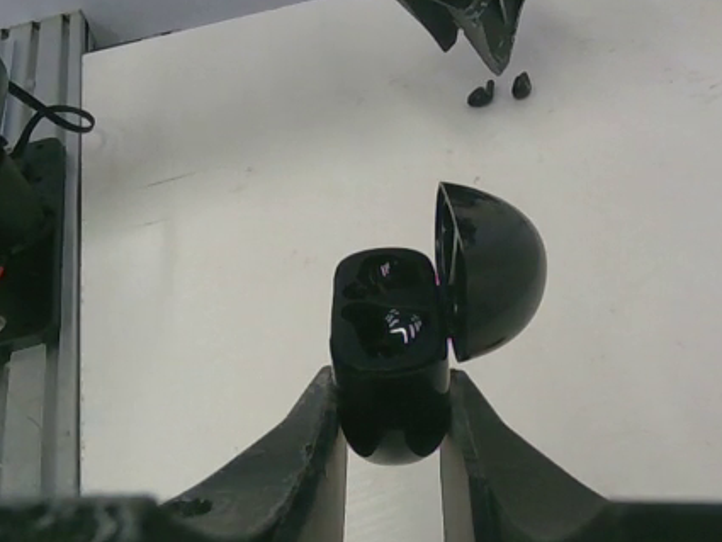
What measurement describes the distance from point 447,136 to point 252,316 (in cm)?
19.8

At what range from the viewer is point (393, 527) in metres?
0.308

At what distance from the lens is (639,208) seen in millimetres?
417

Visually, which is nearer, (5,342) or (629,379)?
(629,379)

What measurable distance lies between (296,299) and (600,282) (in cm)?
18.2

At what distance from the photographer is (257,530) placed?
2.52 inches

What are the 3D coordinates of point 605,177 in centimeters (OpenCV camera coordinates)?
(16.5, -6.3, 43.8)

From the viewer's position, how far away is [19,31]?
66.8 centimetres

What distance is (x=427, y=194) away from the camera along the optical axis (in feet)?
1.474

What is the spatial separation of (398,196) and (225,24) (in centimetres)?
29.1

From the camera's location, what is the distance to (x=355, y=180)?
1.533ft

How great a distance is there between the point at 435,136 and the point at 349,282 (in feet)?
1.230

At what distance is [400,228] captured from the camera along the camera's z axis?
43.2 cm

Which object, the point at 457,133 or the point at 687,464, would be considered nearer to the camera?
the point at 687,464

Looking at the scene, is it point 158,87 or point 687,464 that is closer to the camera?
point 687,464

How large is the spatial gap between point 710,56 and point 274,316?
0.397m

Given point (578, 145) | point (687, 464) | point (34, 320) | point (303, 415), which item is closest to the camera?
point (303, 415)

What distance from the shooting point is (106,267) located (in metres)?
0.445

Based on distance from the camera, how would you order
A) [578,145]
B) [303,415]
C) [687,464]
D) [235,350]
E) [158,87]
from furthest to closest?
[158,87] → [578,145] → [235,350] → [687,464] → [303,415]

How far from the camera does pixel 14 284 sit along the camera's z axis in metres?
0.437

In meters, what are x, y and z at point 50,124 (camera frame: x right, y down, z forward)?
(-0.252, -0.118, 0.559)

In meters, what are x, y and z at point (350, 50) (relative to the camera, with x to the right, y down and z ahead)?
(-0.008, -0.187, 0.573)

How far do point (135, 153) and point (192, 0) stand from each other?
0.853 feet
